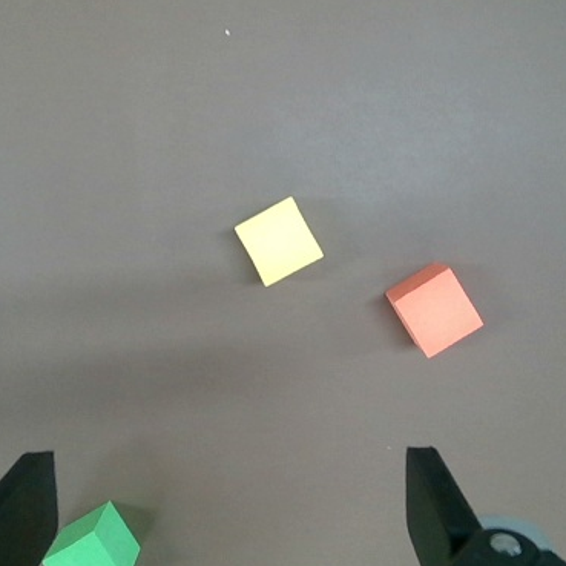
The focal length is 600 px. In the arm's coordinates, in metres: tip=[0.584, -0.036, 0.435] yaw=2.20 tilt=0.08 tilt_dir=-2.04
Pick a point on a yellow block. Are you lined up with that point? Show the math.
Yellow block: at (283, 247)
Going straight down, the gripper lands at: (272, 282)
Offset right in the image: about 0.012 m
Offset up in the image: about 0.038 m
Image right, in the arm's axes = (cos(yaw), sin(yaw)) = (cos(2.20), sin(2.20)) = (-0.589, 0.808)
Image up, in the arm's axes = (-sin(yaw), cos(yaw)) = (-0.808, -0.589)
Move = offset right * image right + offset up * image up = 0.012 * (-0.589, 0.808) + 0.038 * (-0.808, -0.589) = (-0.038, -0.013) m
Goal = tip + move = (0.584, -0.036) + (-0.038, -0.013) = (0.546, -0.049) m
Length of the move = sqrt((-0.038)^2 + (-0.013)^2) = 0.040 m
Lined up (within 0.02 m)? 0.040 >= 0.02, so no
